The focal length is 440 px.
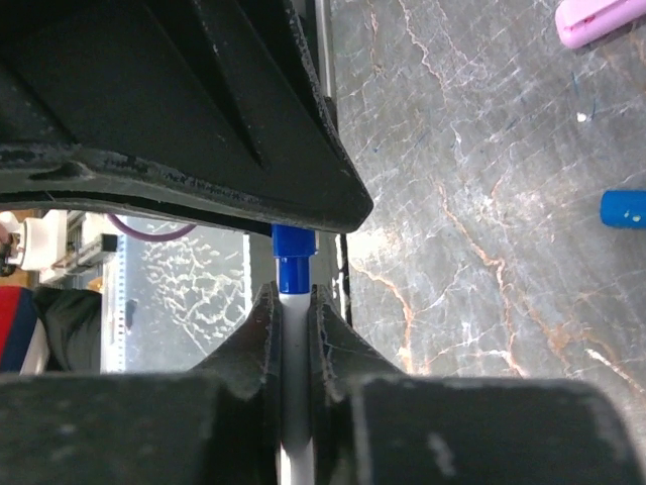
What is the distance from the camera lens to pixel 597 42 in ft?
0.689

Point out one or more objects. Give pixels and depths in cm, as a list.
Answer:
- white pen (293, 348): 9.4 cm

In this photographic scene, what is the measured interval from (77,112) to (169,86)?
20mm

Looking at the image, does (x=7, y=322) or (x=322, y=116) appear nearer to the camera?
(x=322, y=116)

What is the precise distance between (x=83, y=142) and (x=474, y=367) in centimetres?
22.8

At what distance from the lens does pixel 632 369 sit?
0.191 metres

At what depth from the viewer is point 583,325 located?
20.5 centimetres

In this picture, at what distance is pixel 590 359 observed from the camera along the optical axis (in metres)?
0.202

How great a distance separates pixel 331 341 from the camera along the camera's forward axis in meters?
0.094

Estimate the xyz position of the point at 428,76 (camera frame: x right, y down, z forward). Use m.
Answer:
(0.066, -0.105, 0.278)

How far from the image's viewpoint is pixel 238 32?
0.302 ft

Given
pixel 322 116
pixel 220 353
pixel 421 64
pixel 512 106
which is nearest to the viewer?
pixel 220 353

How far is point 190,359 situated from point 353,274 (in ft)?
0.855

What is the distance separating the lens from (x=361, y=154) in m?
0.316

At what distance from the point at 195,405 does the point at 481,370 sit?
0.771 ft

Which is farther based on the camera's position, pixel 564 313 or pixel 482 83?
pixel 482 83

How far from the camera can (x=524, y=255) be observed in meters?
0.227

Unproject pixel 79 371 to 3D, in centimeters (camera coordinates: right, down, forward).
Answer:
(-47.5, 25.1, 82.3)
